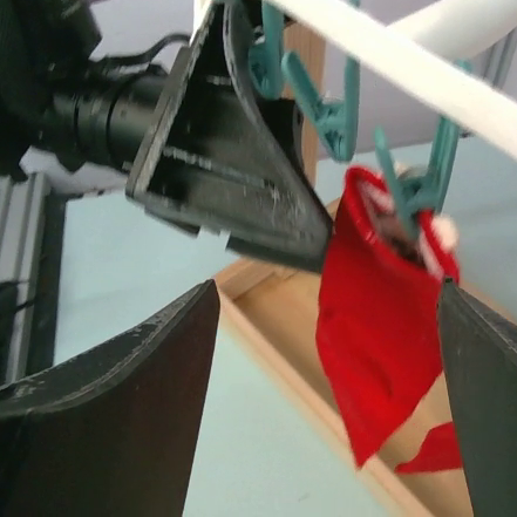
Query: Relative to the gripper, how far over to the left or right is the clipped red sock @ <378, 297>?
[A] 0.023 m left [B] 0.023 m right
Result: [B]
Query: How far forward is the teal clothespin @ <333, 115>, measured from the fingertips along where the gripper points?
[A] 0.189 m [B] 0.057 m [C] 0.104 m
Result: [C]
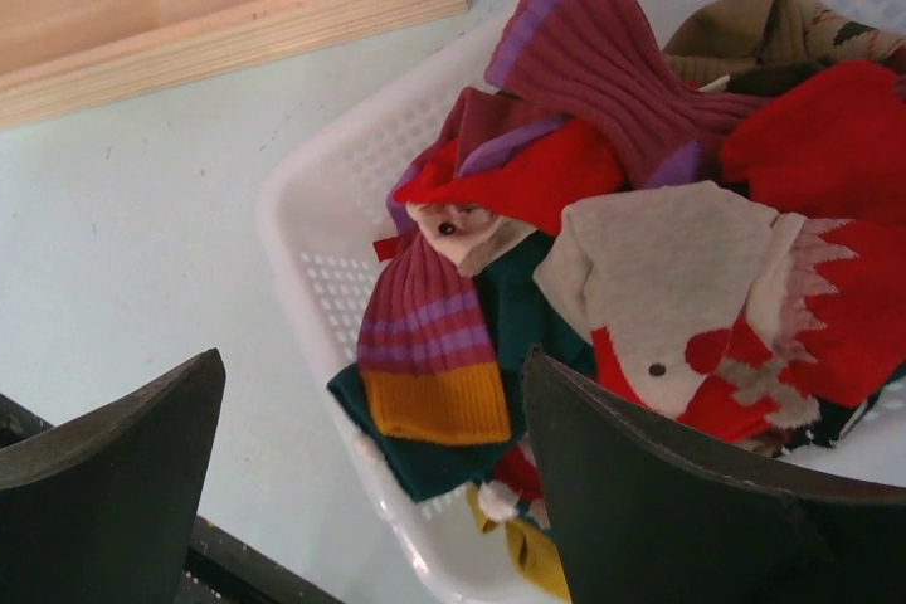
Query: Relative to the gripper, how far over to the left or right is the clipped red sock @ <814, 151>?
[A] 0.197 m right [B] 0.197 m left
Result: [A]
Query: How far forward is the clipped red sock @ <814, 151>, measured from the fingertips along where the gripper points?
[A] 0.122 m [B] 0.224 m [C] 0.763 m [D] 0.414 m
Result: [A]
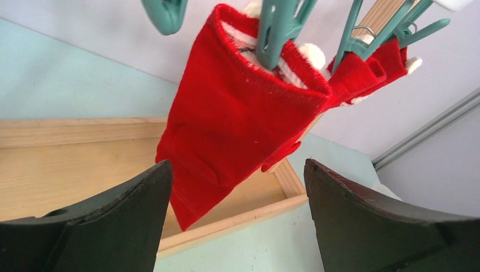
Query: Relative to the gripper, how far over to the left or right is the teal clothespin @ <281, 26>?
[A] 0.021 m left [B] 0.021 m right
Result: [B]
Query: How far forward is the teal clothespin @ <281, 26>, measured from the fingertips along where the gripper points?
[A] 0.016 m [B] 0.032 m
Result: [B]
